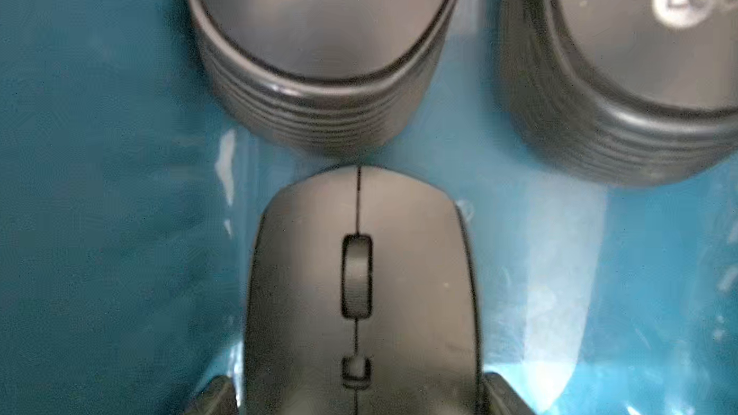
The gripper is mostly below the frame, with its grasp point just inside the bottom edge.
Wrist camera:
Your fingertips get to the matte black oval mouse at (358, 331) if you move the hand zero millimetres right, twenty-seven millimetres up and five millimetres back.
